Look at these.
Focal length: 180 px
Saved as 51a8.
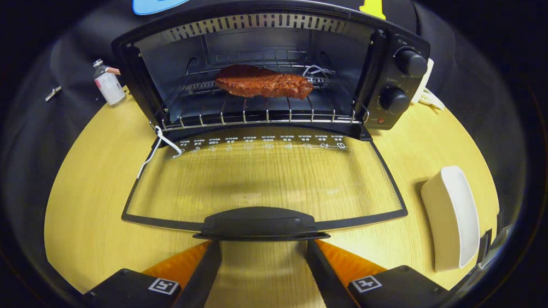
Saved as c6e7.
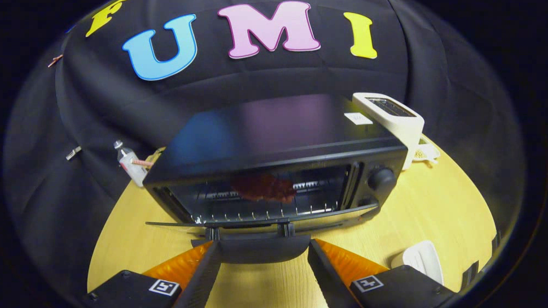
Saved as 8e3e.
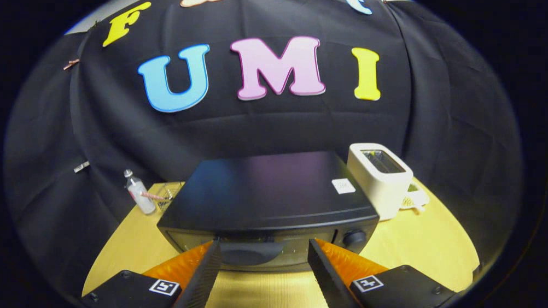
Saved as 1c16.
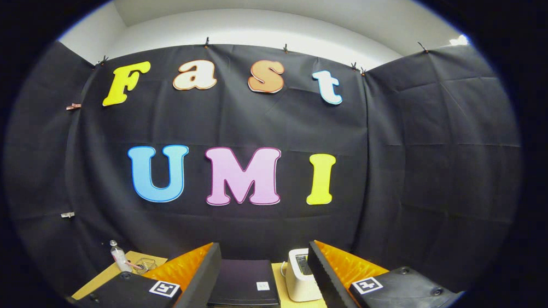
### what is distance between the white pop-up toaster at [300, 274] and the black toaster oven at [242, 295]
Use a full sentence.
Between the white pop-up toaster at [300, 274] and the black toaster oven at [242, 295], the distance is 7.8 in.

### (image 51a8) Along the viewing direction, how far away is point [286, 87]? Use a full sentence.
The distance between the lens and point [286, 87] is 6.4 in.

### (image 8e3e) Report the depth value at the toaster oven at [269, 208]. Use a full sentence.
Measured from the camera, the toaster oven at [269, 208] is 9.1 in away.

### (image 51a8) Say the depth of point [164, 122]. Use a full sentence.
Point [164, 122] has a depth from the camera of 7.4 in.

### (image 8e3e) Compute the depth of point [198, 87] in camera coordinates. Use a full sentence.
From the lens, point [198, 87] is about 24.1 in away.

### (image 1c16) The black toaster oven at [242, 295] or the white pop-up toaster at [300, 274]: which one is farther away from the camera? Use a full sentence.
Of the black toaster oven at [242, 295] and the white pop-up toaster at [300, 274], the more remote from the camera is the white pop-up toaster.

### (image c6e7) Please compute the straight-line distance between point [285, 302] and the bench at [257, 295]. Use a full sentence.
The Euclidean distance from point [285, 302] to the bench at [257, 295] measures 1.9 in.

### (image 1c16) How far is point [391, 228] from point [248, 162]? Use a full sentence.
Going straight from point [391, 228] to point [248, 162] covers 34.4 in.

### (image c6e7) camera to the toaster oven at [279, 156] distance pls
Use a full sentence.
Measured from the camera, the toaster oven at [279, 156] is 7.0 in away.

